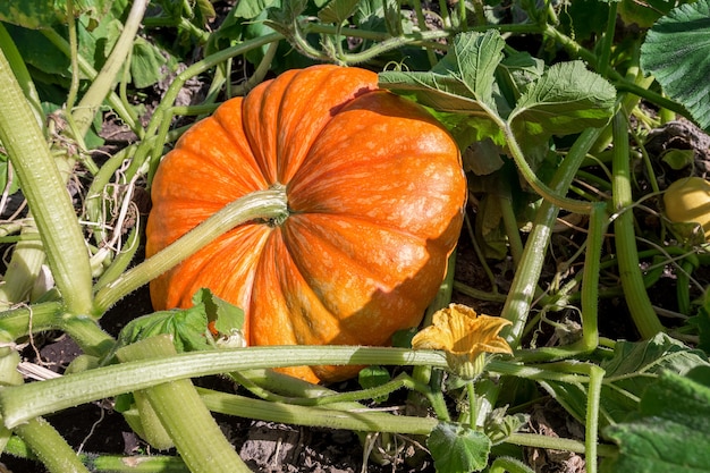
Input: Which one is deeper in the image, the orange pumpkin at (332, 205) or the green leaf at (630, 376)?
Output: The orange pumpkin
Input: Hey, how wide's the orange pumpkin at (332, 205)?
Output: 31.9 cm
Input: What's the minimum gripper opening that fits around the plant stalk at (627, 235)?
Output: 2.0 cm
Input: what's the real distance the pumpkin stem at (196, 241) to the green leaf at (630, 376)
Output: 42.5 cm
Input: From where this photo was taken, how far away is the plant stalk at (627, 235)?
Output: 124.1 cm
